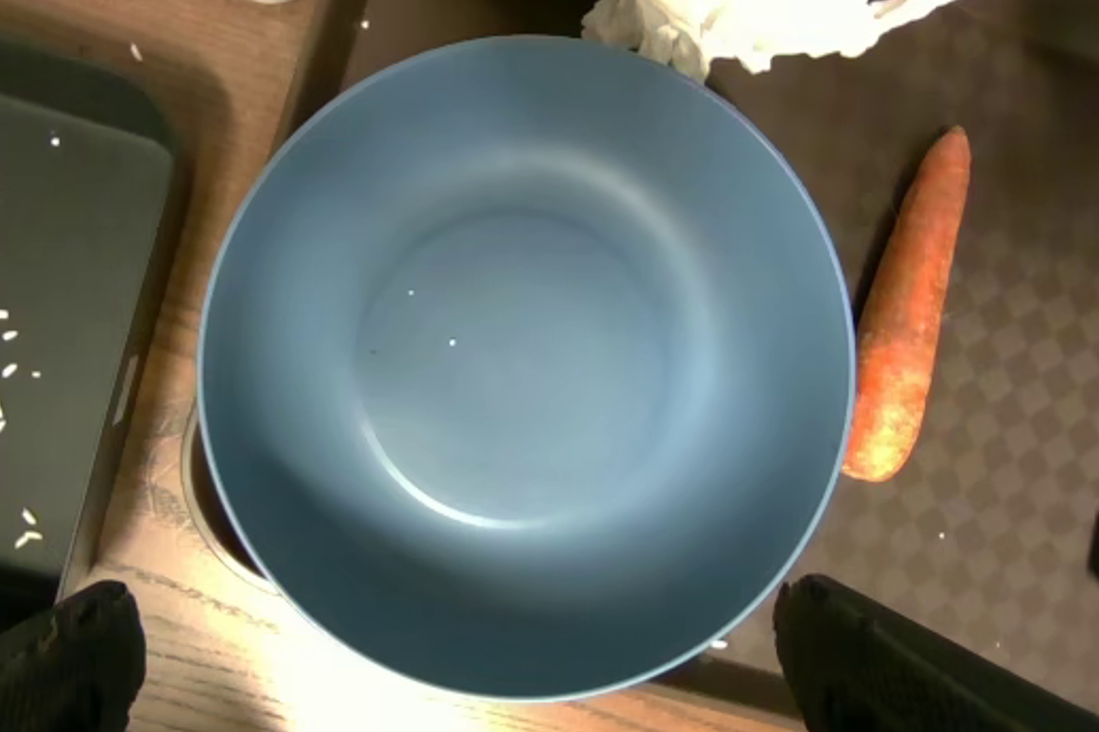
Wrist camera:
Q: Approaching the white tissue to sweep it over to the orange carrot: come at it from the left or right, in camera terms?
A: Left.
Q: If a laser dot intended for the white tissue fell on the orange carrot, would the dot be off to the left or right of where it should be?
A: Right.
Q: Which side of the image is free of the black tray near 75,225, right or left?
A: Right.
